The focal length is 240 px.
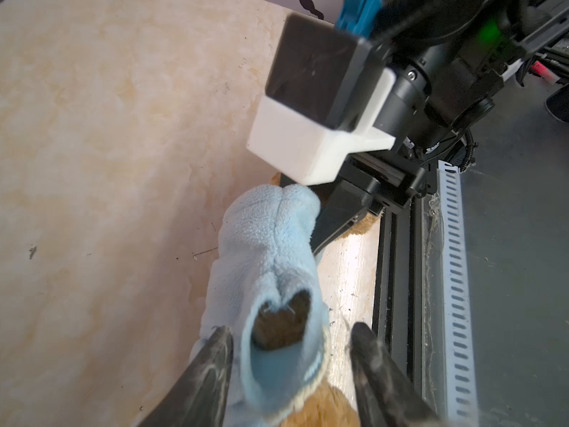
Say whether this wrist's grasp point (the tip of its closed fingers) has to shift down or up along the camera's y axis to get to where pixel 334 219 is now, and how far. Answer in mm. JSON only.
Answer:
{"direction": "up", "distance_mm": 44}

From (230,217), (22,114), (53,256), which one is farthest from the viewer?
(22,114)

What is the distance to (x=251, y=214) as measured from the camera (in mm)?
143

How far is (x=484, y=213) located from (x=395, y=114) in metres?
0.346

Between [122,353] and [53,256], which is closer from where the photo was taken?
[122,353]

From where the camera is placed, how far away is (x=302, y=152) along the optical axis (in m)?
0.080

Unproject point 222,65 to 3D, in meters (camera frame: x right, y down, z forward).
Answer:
(-0.111, -0.250, 0.422)

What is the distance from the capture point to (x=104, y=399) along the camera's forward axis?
0.807 feet

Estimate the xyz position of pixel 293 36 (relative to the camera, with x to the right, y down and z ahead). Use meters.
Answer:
(0.003, -0.051, 0.072)

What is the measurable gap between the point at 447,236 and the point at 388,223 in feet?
0.305

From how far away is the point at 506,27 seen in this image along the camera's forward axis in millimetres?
144

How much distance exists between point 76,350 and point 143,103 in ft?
1.036

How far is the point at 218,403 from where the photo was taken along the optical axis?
7.6 centimetres

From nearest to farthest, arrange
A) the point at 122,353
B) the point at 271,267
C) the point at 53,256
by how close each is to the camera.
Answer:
the point at 271,267
the point at 122,353
the point at 53,256

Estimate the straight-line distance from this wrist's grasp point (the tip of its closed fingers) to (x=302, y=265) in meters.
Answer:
0.034

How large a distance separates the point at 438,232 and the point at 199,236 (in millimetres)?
345

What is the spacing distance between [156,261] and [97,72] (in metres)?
0.314

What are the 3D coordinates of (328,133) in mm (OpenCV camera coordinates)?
(14, -24, 75)

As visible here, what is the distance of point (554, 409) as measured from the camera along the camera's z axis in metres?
0.292

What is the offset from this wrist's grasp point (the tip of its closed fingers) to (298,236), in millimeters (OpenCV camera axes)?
(7, -35, 37)

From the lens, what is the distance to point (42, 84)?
0.359m

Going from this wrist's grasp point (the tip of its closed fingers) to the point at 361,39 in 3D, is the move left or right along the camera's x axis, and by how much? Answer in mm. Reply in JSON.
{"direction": "right", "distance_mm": 21}

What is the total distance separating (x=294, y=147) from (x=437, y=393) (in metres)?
0.344

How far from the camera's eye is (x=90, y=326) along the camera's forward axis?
0.869ft

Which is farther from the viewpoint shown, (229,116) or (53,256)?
(229,116)

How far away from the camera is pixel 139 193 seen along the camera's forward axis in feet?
1.055

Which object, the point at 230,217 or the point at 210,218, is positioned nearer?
the point at 230,217
